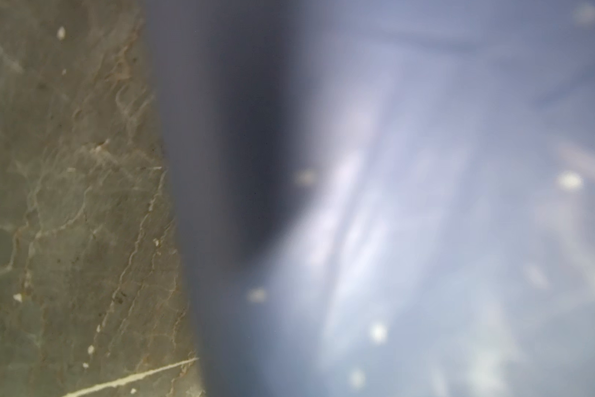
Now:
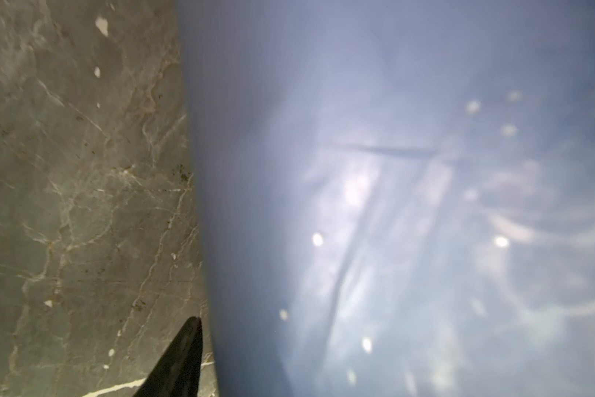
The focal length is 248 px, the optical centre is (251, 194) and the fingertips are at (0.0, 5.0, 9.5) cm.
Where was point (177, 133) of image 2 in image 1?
[155, 101]
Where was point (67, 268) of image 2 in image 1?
[37, 258]
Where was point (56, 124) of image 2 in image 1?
[16, 93]
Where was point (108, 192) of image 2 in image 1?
[80, 171]
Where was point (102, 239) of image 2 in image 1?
[74, 224]
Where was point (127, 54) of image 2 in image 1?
[95, 11]
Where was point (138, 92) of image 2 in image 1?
[109, 56]
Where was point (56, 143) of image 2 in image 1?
[17, 117]
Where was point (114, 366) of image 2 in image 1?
[94, 365]
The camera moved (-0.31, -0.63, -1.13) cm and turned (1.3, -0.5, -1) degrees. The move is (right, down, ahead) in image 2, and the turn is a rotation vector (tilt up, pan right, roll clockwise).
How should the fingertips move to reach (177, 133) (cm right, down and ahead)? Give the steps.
In image 1: (155, 101)
Lens distortion: small
Without the rotation = (155, 101) rotated by (-1.3, 0.5, 1) degrees = (160, 106)
Disparity in y = 106 - 133 = -27 px
Pixels from centre = 106 - 194 = -88 px
Depth = (focal length * move down - pixels from centre * move ahead) / disparity = (248 * (-0.63) - (-88) * (-1.13)) / (-27) = (-156.24 - 99.44) / (-27) = -255.68 / (-27) = 9.5 cm
Right of the camera = (x - centre x) * depth / focal length = (177 - 251) * 9.5 / 248 = -2.8 cm
Down from the camera = (y - centre y) * depth / focal length = (133 - 194) * 9.5 / 248 = -2.3 cm
Offset = (right, down, depth) - fingertips = (-2.8, -2.3, 9.5) - (0.0, 5.0, 9.5) = (-2.8, -7.3, 0.0) cm
Would closing now pinch that exact spot? no
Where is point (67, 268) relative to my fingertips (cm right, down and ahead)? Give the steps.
In image 1: (37, 258)
Lens distortion: small
Without the rotation = (37, 258) rotated by (-1.3, 0.5, 1) degrees = (38, 260)
Disparity in x = 38 - 67 = -29 px
Pixels from centre = 38 - 251 = -213 px
Depth = (focal length * move right - pixels from centre * move ahead) / disparity = (248 * (-0.31) - (-213) * (-1.13)) / (-29) = (-76.88 - 240.69) / (-29) = -317.57 / (-29) = 11.0 cm
Right of the camera: about -8.2 cm
Down from the camera: about 3.1 cm
Offset = (right, down, depth) - fingertips = (-8.2, 3.1, 11.0) - (0.0, 5.0, 9.5) = (-8.2, -1.9, 1.5) cm
Would closing now pinch that exact spot? no
